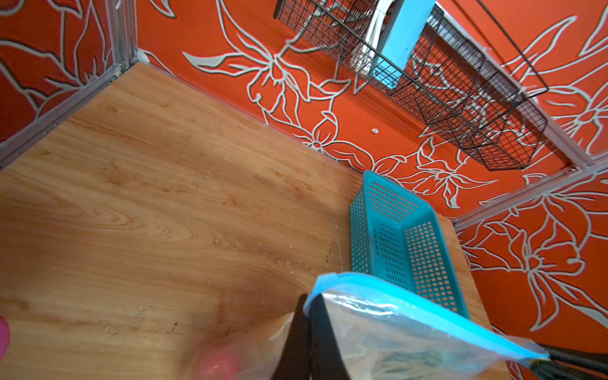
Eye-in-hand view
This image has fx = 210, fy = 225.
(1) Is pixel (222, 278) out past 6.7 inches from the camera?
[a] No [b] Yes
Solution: b
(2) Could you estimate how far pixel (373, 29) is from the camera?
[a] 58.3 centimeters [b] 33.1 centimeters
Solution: b
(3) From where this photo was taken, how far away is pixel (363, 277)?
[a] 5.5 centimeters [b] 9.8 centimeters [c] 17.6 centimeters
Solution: b
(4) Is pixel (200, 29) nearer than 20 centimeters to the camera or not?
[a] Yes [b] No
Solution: b
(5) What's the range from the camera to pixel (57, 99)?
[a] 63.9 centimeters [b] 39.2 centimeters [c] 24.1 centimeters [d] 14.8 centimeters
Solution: b
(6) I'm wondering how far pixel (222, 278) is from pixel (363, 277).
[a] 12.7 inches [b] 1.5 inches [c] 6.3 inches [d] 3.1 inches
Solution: a
